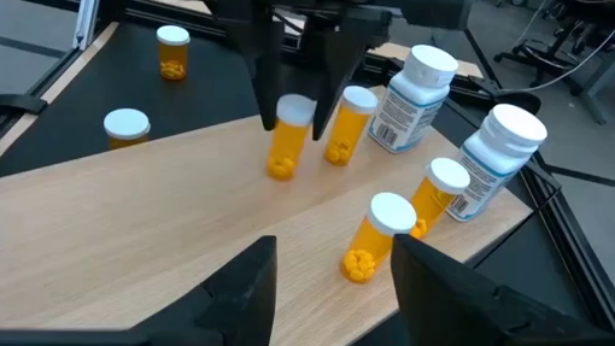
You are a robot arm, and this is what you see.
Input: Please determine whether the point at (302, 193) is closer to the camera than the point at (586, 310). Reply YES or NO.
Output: YES
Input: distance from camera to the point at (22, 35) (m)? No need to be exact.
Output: 2.01
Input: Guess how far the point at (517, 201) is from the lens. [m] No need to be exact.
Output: 0.34
